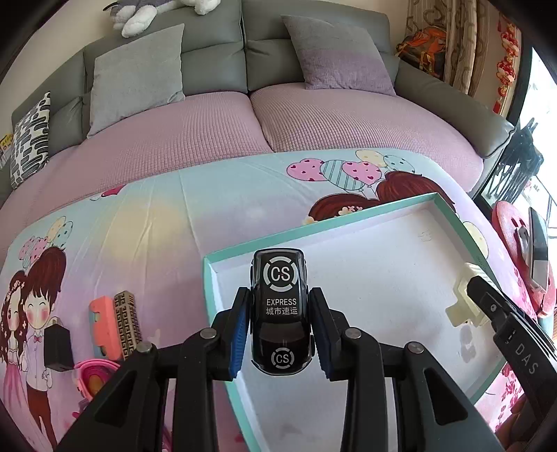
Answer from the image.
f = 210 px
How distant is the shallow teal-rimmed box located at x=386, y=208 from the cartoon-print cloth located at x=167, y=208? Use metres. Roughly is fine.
0.27
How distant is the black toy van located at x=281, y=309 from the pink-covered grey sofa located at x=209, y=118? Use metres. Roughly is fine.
0.51
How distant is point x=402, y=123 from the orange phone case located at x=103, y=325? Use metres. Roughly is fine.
0.71
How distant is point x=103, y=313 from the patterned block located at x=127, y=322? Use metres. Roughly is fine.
0.03
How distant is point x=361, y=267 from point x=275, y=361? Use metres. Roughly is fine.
0.14
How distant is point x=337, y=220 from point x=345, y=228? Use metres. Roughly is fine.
0.02
